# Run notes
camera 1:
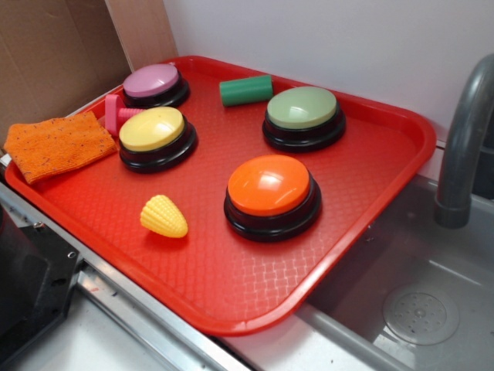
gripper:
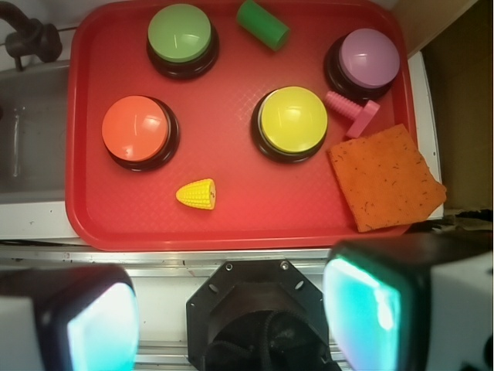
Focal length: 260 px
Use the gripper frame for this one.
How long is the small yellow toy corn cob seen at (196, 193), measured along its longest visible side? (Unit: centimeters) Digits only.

4.6

